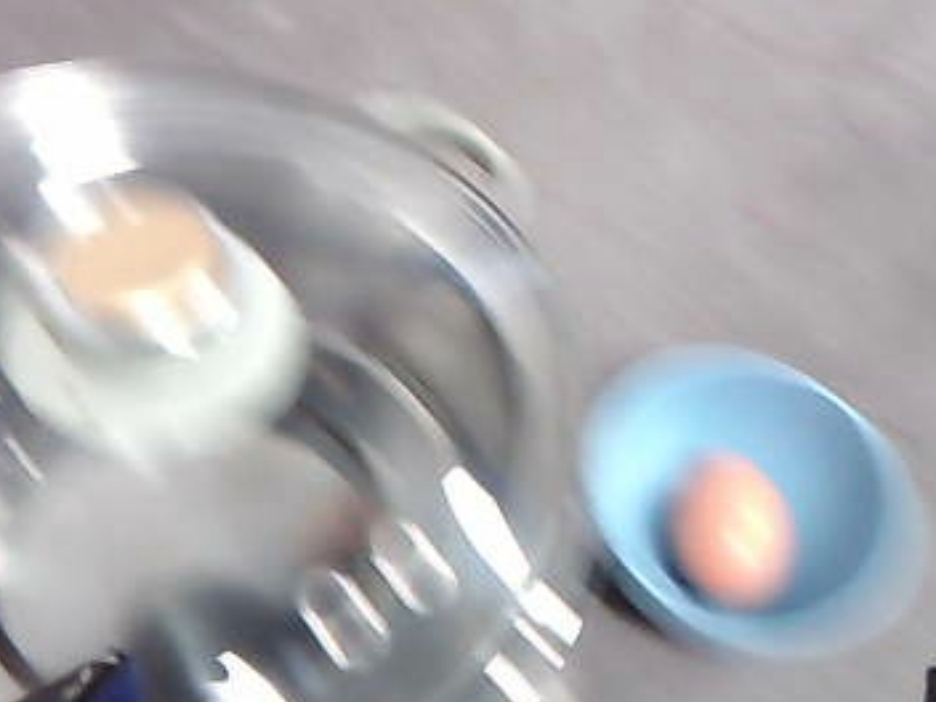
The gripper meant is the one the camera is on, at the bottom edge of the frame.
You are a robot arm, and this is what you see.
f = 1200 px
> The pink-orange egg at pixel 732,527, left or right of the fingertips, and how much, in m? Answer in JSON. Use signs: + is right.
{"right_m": 0.073}
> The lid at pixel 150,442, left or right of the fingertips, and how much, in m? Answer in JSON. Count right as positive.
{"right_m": -0.097}
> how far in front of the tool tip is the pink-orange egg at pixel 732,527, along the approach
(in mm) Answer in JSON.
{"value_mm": 299}
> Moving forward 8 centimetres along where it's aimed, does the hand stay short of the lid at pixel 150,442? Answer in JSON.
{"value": true}
